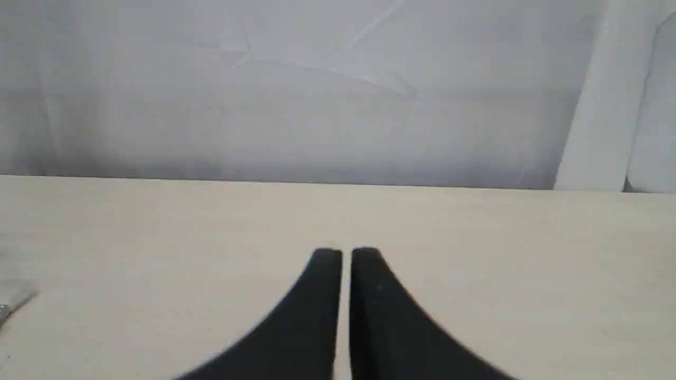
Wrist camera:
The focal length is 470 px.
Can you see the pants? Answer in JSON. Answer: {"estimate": false}
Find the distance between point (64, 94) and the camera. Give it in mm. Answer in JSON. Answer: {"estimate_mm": 709}
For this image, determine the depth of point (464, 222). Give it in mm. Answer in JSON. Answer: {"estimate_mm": 599}
